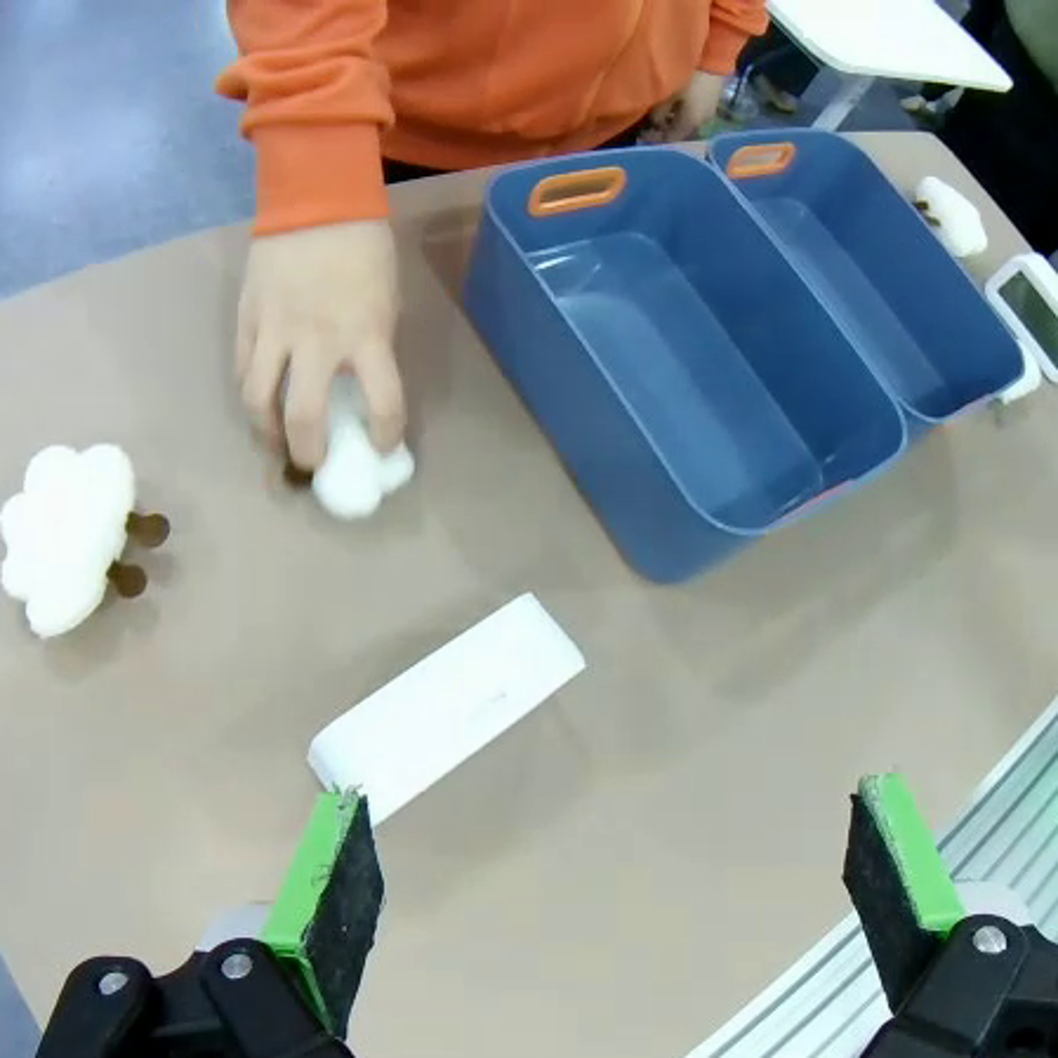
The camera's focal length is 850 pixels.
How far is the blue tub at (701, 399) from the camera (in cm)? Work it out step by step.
True size ≈ 29.5 cm
Edge pixels: (552, 160), (785, 520)
Size in the image = √((785 − 552)² + (520 − 160)²) = 429 px
Depth = focal length × true size / size in the image = 850 × 29.5 / 429 = 58.4 cm
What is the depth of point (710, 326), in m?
0.633
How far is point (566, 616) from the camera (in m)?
0.504
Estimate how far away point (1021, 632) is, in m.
0.657
